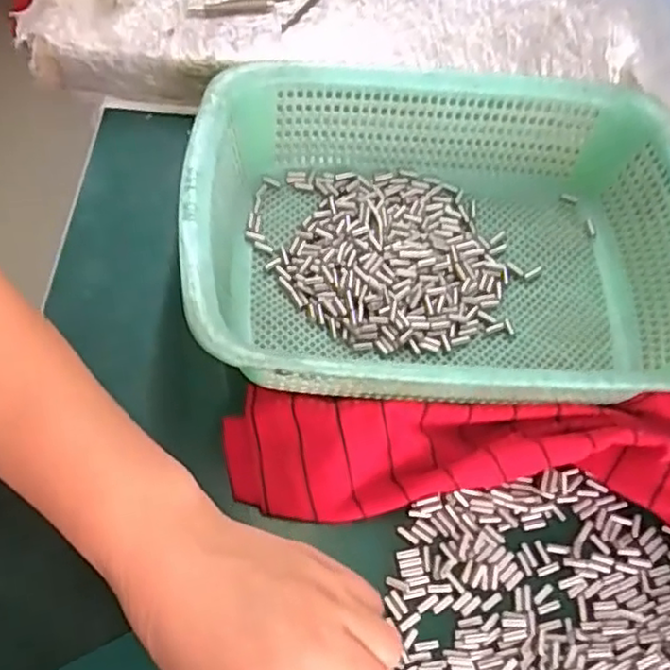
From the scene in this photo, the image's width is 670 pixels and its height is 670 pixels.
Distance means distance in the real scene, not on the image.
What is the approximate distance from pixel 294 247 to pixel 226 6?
0.20m

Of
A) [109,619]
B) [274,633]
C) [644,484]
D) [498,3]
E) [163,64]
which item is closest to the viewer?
[274,633]

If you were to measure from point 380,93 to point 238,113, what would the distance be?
0.09 meters

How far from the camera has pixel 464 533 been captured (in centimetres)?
37.1

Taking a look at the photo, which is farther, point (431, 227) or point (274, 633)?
point (431, 227)

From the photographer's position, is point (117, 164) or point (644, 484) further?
point (117, 164)

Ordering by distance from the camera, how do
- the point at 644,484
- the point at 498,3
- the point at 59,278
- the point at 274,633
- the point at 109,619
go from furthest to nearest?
the point at 498,3
the point at 59,278
the point at 644,484
the point at 109,619
the point at 274,633

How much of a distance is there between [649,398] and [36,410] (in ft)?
1.11

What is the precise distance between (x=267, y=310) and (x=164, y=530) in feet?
0.58

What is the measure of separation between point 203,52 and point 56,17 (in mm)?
101

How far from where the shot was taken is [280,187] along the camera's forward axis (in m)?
0.47

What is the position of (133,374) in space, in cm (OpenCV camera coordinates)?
(-12.4, 2.5, 40.8)

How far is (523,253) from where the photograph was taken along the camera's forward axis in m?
0.47

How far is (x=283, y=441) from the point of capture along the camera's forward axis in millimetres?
378

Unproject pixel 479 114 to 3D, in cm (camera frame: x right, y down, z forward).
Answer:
(9.3, -14.1, 46.1)

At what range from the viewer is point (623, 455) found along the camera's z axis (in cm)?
38.8

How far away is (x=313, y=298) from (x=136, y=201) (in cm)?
13.6

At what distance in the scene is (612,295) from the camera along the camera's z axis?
1.493 ft

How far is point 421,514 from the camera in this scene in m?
0.37

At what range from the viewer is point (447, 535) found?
1.215ft

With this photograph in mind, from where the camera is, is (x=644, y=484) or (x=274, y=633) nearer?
(x=274, y=633)

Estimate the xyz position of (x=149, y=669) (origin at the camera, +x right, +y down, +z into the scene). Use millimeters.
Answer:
(-91, 164, 313)

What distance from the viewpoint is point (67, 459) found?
27.7 centimetres
